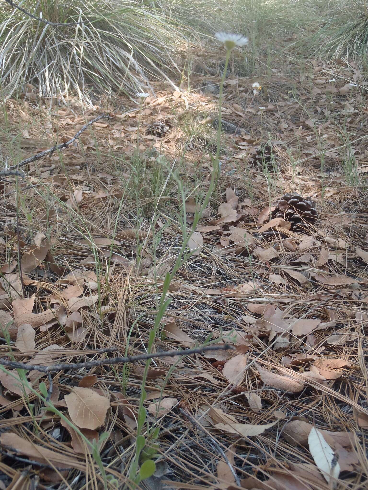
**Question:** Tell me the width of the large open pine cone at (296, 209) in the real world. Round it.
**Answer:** 7 centimeters.

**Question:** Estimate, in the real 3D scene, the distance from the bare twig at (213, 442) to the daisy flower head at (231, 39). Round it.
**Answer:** 32 centimeters.

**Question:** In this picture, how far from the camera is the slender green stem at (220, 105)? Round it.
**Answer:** 29 centimeters.

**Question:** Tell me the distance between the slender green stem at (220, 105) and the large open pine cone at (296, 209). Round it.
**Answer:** 41 centimeters.

